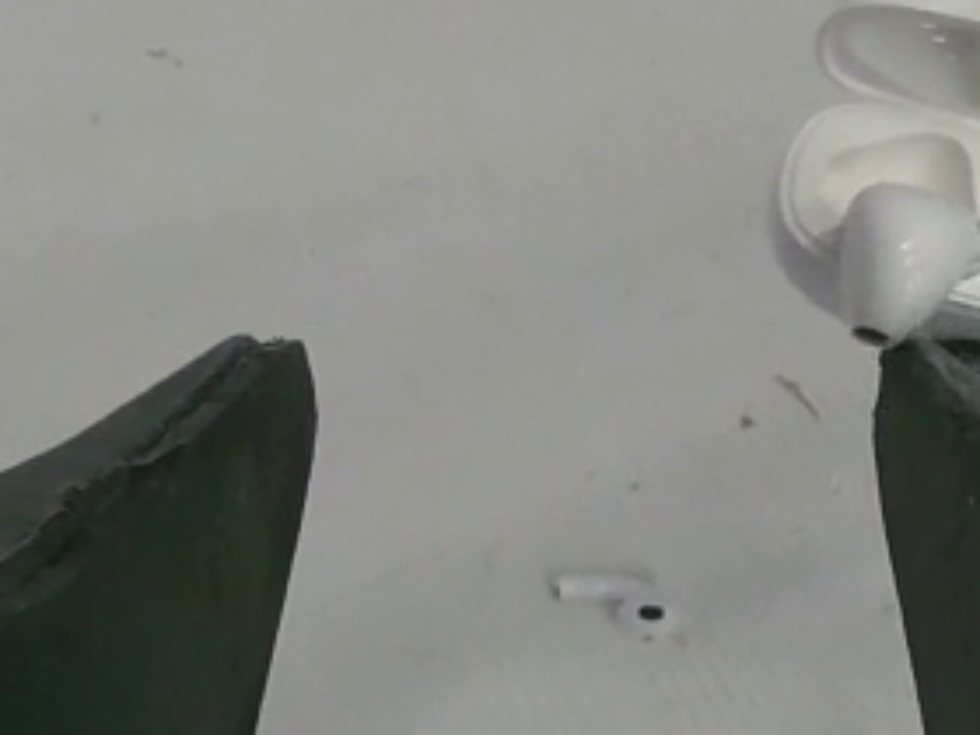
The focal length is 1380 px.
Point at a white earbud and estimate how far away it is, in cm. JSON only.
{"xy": [911, 243], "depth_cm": 14.4}
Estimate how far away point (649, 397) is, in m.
0.38
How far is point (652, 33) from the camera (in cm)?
42.7
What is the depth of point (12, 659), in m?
0.08
